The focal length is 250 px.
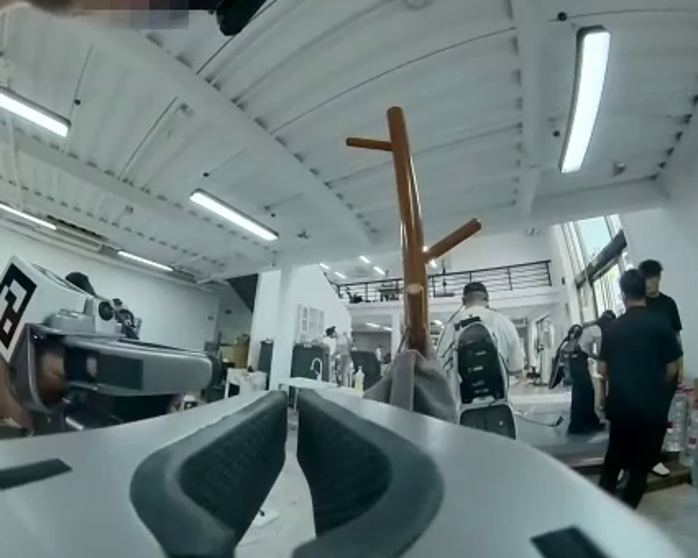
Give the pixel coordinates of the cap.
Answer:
(414, 383)

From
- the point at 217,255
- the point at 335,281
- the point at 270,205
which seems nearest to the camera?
the point at 270,205

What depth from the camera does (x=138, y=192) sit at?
2.371m

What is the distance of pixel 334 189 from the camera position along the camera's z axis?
2.642m

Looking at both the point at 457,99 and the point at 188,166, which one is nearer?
the point at 457,99

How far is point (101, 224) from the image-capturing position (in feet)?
9.829

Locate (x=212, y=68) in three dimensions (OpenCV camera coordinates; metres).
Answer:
(-0.843, -1.416, 1.165)

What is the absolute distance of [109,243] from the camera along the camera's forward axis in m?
3.467

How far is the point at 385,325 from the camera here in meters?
5.493

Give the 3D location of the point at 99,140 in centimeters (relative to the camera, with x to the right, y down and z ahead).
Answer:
(-240.9, -139.0, 147.9)

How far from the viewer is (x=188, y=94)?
3.937ft

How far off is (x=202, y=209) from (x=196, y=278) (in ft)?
7.621

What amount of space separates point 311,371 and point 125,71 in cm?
426.2

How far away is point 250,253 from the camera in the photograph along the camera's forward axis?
4079 millimetres

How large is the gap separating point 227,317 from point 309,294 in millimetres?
2121

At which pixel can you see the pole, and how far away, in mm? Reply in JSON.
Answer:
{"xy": [404, 227], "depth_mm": 363}

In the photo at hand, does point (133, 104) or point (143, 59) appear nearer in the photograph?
point (143, 59)

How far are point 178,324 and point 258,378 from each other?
2.515 meters

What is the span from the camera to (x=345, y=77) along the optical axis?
54.38 inches
